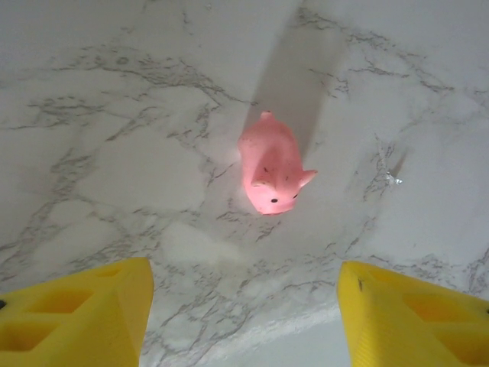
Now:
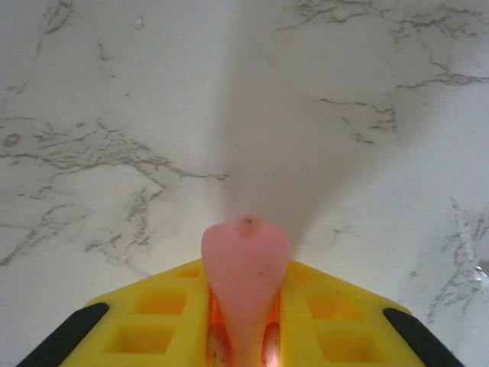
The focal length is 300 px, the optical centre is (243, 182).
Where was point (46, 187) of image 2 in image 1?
[144, 94]
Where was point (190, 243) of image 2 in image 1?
[234, 140]
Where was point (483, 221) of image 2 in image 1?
[390, 148]
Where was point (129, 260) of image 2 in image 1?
[195, 146]
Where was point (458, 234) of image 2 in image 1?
[378, 153]
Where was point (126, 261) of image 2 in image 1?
[193, 147]
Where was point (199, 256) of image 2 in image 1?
[239, 148]
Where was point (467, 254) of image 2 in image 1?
[382, 164]
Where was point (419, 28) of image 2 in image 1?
[359, 41]
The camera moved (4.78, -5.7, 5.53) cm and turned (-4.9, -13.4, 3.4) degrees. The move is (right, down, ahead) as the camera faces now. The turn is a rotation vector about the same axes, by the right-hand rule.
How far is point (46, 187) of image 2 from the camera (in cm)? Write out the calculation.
Same point in image 1: (144, 94)
Lens distortion: small
Corrected for the turn = (144, 94) rotated by (4.9, 13.4, -3.4) degrees = (210, 74)
Parallax in x = 210 - 46 = 164 px
Pixels from centre = 210 - 243 = -33 px
Depth = (focal length * move right - pixels from centre * move ahead) / parallax = (300 * 4.78 - (-33) * 5.53) / 164 = (1434 - (-182.49)) / 164 = 1616.49 / 164 = 9.9 cm
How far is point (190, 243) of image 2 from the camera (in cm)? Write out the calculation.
Same point in image 1: (234, 140)
Lens distortion: small
Corrected for the turn = (234, 140) rotated by (4.9, 13.4, -3.4) degrees = (302, 111)
Parallax in y = 111 - 243 = -132 px
Pixels from centre = 111 - 182 = -71 px
Depth = (focal length * move down - pixels from centre * move ahead) / parallax = (300 * (-5.7) - (-71) * 5.53) / (-132) = (-1710 - (-392.63)) / (-132) = -1317.37 / (-132) = 10.0 cm
